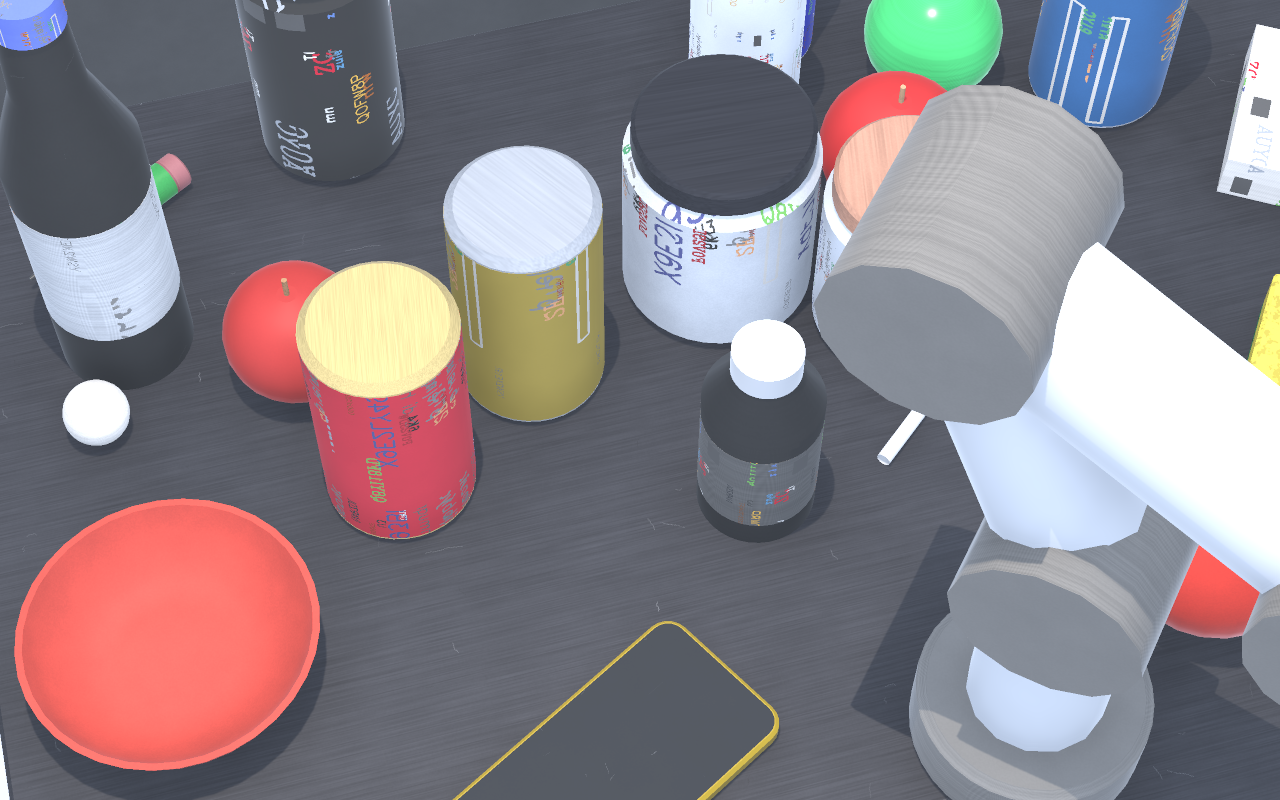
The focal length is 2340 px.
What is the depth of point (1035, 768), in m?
0.924
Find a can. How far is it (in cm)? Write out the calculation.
Location: (528, 280)
Edges: (451, 285), (603, 282)
Apparent span = sqrt((603 - 451)**2 + (285 - 282)**2) = 152 px
Real span ~ 6.4 cm
Distance = focal length * real span / apparent span = 2340 * 6.4 / 152 = 98.5 cm
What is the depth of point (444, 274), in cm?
109.5
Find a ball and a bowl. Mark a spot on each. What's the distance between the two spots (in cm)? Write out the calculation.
Ball: pixel (96, 412), depth ~ 102.1 cm
Bowl: pixel (167, 634), depth ~ 98.8 cm
Offset across the image ~ 10.1 cm
Depth offset = 102.1 - 98.8 = 3.3 cm
Total distance = sqrt(offset across the image**2 + depth offset**2) = sqrt(10.1**2 + 3.3**2) = 10.6 cm
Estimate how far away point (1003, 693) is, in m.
0.902
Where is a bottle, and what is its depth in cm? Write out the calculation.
Location: (760, 435)
Edges: (699, 428), (822, 434)
Apparent span = sqrt((822 - 699)**2 + (434 - 428)**2) = 123 px
Real span ~ 5.1 cm
Distance = focal length * real span / apparent span = 2340 * 5.1 / 123 = 97.0 cm
